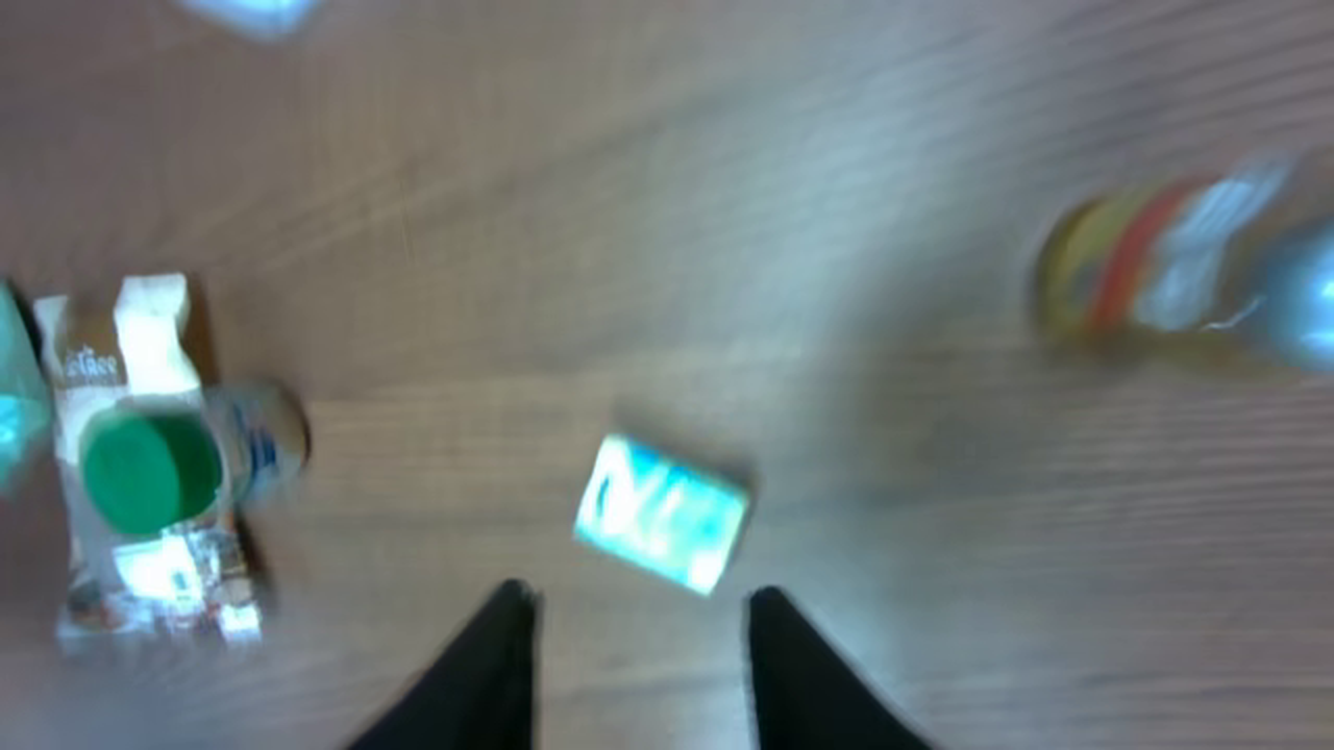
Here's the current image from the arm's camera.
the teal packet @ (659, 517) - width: 2.9in
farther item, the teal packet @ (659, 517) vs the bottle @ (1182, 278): the teal packet
